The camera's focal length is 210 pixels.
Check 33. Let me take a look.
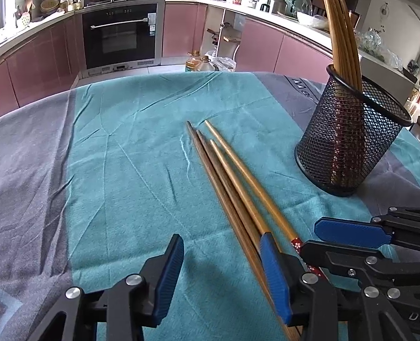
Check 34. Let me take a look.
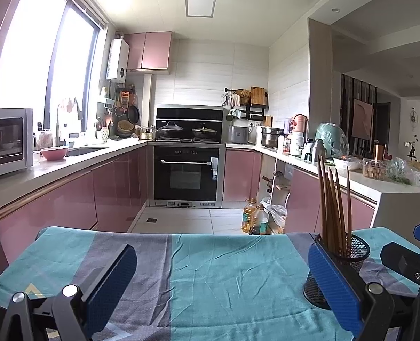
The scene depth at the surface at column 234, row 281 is 30.0 cm.
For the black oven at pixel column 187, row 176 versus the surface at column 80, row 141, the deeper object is the black oven at pixel column 187, row 176.
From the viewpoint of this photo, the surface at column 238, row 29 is 217.1 cm away.
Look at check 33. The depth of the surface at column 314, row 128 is 16.3 cm.
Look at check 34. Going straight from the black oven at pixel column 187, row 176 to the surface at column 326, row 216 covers 213.2 cm.
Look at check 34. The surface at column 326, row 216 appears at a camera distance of 29.2 cm.
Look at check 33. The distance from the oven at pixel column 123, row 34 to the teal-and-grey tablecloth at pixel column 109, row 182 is 211.5 cm.
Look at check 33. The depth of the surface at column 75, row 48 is 146.1 cm.
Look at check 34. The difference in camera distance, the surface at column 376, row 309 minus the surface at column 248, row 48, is -256.6 cm.
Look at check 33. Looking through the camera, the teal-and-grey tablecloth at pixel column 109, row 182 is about 14.6 cm away.
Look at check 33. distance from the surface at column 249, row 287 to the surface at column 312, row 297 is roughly 5.5 cm
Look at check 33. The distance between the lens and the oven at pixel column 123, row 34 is 161.8 cm.
